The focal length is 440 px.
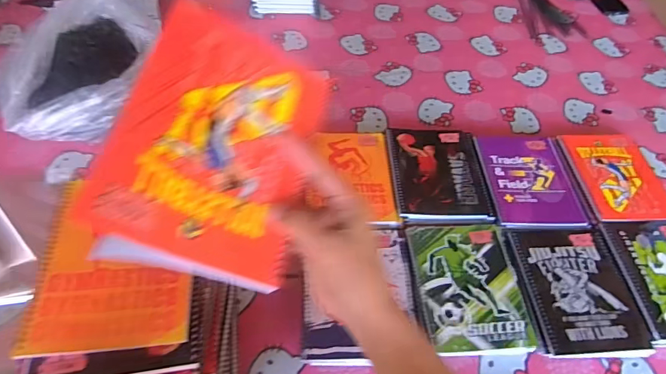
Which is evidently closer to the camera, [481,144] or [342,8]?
[481,144]

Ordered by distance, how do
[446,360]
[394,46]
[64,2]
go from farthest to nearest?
[394,46], [64,2], [446,360]

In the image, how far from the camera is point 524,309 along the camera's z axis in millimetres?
659

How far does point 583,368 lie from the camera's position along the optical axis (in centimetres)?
64.4

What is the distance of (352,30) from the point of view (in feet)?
3.681

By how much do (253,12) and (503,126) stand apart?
0.679 meters

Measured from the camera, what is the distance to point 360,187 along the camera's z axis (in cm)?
78.0

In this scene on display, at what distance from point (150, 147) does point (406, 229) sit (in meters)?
0.496

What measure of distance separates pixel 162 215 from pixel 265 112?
0.122 meters

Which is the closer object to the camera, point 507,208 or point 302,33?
point 507,208

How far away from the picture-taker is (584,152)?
34.34 inches

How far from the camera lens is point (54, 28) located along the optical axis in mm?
802

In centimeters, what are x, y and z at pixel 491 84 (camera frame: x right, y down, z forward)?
(36.6, -23.6, 102.5)

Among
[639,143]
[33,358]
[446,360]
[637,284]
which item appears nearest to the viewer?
[33,358]

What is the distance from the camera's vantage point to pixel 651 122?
0.997 metres

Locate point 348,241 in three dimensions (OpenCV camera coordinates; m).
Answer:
(0.012, 0.041, 0.337)

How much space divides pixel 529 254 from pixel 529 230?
0.143 ft

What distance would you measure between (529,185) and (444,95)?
293mm

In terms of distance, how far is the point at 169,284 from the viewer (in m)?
0.443

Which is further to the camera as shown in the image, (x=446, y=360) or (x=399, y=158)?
(x=399, y=158)

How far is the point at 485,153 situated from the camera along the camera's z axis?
846 millimetres

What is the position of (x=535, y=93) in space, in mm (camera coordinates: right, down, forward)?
(462, -214, 1016)

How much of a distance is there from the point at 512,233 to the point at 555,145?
256 mm
